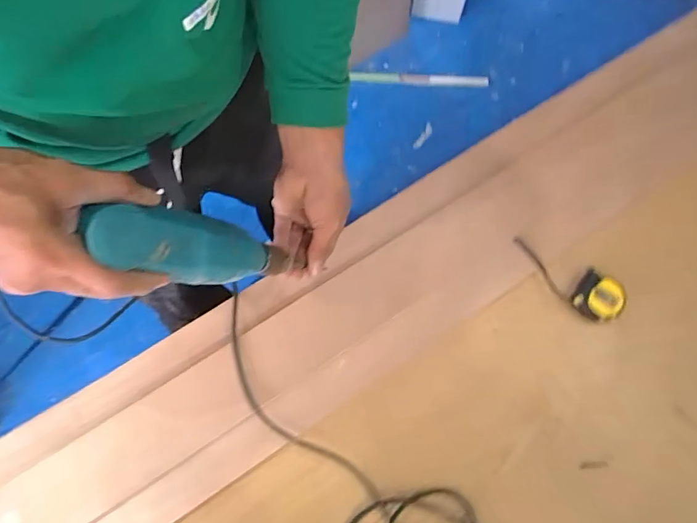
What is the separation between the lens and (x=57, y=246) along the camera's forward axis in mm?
284

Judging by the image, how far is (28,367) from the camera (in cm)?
123.8

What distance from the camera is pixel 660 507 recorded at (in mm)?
700

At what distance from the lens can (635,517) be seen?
71.4 cm

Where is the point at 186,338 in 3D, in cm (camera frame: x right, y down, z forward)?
(-23.7, 11.4, 64.3)

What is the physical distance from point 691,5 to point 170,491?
1929 mm

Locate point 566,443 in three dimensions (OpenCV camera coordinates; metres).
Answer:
(0.326, 0.272, 0.656)

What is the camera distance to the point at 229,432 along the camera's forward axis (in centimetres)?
58.4

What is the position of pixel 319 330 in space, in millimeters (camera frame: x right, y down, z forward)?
(-46, 111, 707)

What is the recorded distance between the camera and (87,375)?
1222 millimetres

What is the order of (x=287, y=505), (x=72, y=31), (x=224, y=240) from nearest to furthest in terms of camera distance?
1. (x=72, y=31)
2. (x=224, y=240)
3. (x=287, y=505)

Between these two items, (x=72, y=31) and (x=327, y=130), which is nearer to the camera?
(x=72, y=31)

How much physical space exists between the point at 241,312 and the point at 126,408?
0.200 m

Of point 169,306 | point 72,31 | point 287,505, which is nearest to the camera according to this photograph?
point 72,31

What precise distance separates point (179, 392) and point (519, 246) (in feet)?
1.825

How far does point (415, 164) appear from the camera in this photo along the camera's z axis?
4.737 ft

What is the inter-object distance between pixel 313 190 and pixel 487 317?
0.396 m

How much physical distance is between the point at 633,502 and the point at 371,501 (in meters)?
0.450

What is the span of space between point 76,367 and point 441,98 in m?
1.427

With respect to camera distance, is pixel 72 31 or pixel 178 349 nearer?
pixel 72 31

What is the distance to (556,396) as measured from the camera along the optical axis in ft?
2.230

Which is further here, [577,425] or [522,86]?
[522,86]

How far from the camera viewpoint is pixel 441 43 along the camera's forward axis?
1549 millimetres
